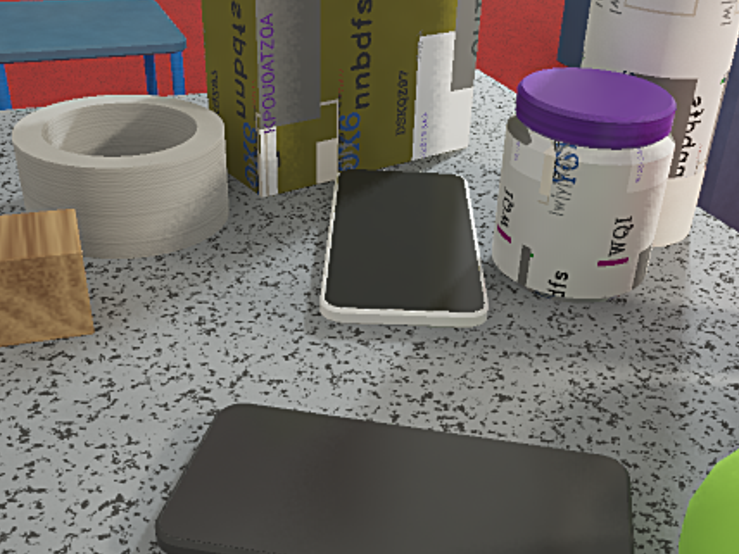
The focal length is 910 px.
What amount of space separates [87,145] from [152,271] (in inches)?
4.18

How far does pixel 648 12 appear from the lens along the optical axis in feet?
1.416

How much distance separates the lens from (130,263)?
45.4 cm

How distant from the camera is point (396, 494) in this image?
30.5 centimetres

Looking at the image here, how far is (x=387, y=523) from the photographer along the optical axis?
11.54 inches

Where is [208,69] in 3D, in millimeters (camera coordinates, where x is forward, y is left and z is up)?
(535, 92, 118)

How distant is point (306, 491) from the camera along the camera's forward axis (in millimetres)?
306

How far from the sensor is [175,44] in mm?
2134

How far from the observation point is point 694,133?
1.509 ft

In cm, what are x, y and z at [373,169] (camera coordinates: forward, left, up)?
(54.5, -0.3, 6.4)

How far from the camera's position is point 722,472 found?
24.7 cm

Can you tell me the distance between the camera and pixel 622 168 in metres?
0.394

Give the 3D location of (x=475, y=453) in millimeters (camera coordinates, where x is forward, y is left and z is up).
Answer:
(325, -39, -64)

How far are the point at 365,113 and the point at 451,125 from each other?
2.82 inches
